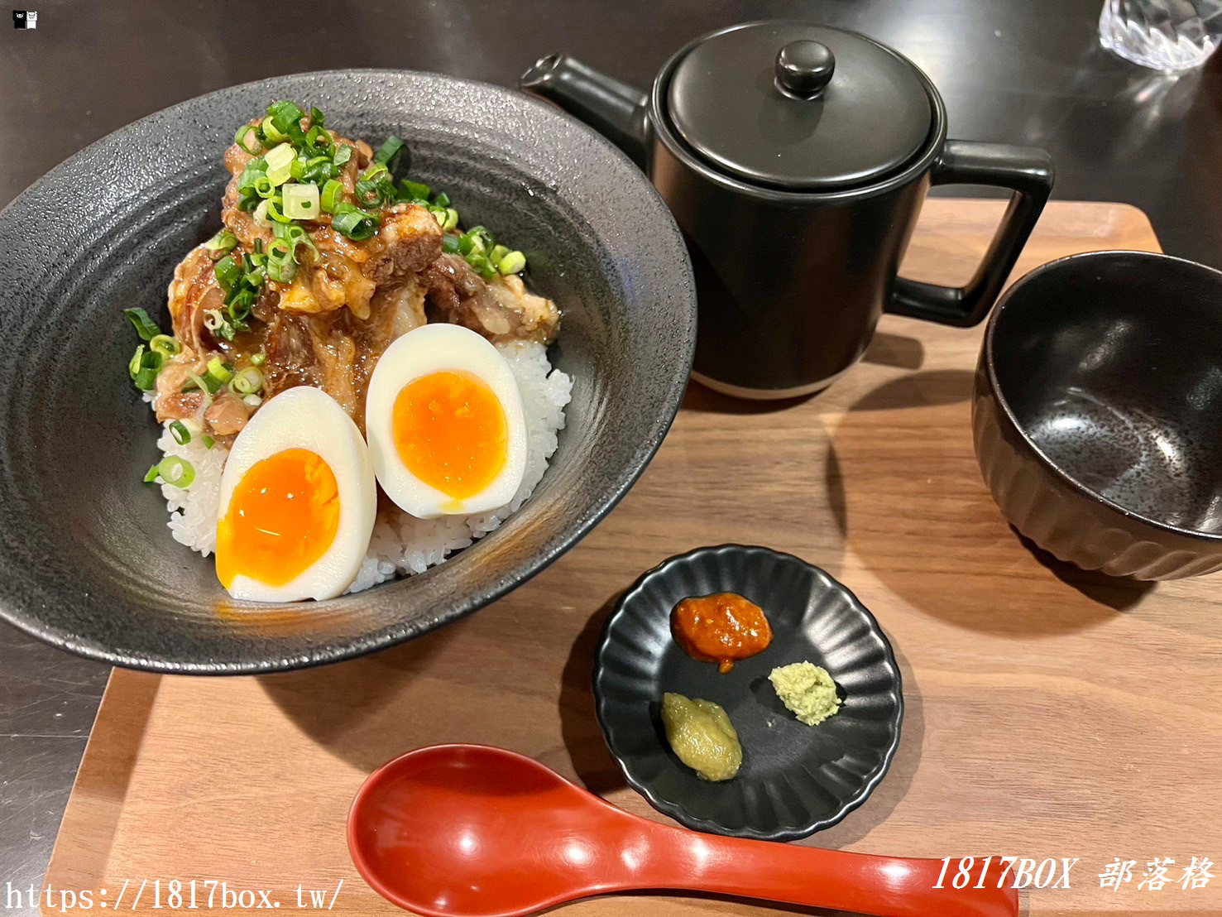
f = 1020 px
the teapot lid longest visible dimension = 8.1 cm.
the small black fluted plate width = 9.4 cm.
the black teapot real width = 15.8 cm.
